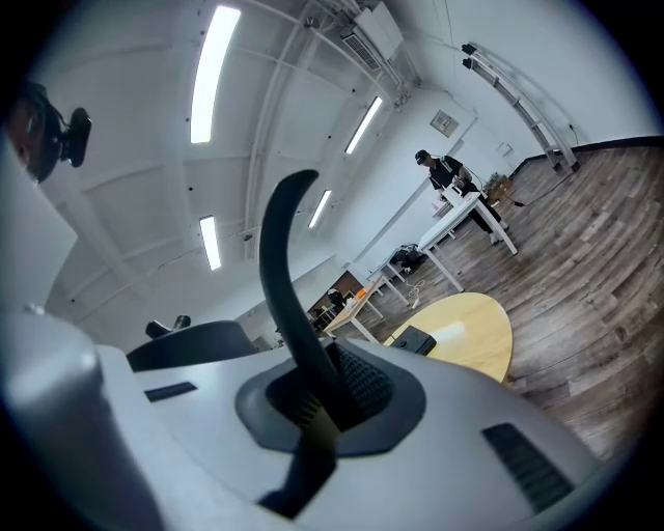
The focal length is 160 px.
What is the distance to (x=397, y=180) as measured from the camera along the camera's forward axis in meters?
3.744

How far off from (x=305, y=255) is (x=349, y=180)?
2.842m

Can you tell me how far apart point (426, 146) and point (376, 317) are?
4329mm

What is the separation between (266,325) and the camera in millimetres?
5530

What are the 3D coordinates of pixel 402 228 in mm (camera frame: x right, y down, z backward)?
(1987, -950, -4226)

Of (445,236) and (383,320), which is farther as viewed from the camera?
(445,236)

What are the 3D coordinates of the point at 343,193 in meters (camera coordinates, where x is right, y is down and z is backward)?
(0.364, -2.240, -4.871)

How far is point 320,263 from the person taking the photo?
5453 mm

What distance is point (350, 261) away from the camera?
5.807 meters

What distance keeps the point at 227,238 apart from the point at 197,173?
1.202m

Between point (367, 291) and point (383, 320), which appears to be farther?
point (383, 320)

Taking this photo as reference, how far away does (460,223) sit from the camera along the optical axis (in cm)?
337.8

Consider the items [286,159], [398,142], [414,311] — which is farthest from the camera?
[398,142]

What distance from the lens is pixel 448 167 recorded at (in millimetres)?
1603

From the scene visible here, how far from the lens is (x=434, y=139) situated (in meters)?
2.774

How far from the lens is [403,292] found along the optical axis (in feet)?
10.874

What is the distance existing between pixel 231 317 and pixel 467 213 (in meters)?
4.746
